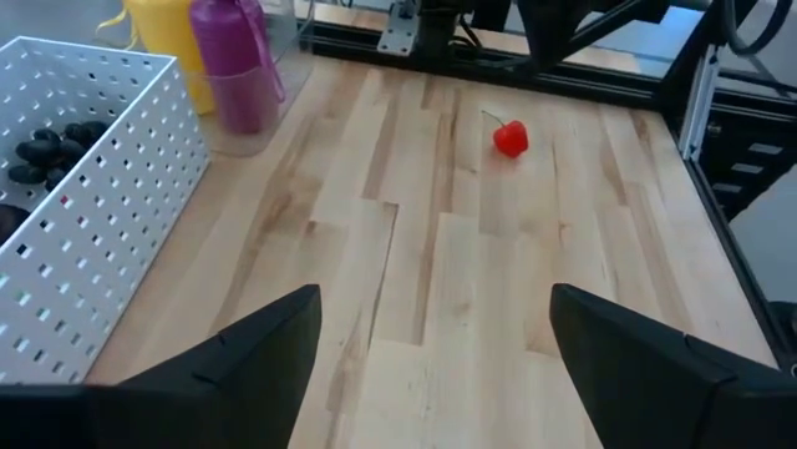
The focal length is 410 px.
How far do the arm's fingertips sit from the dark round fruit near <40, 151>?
approx. 411 mm
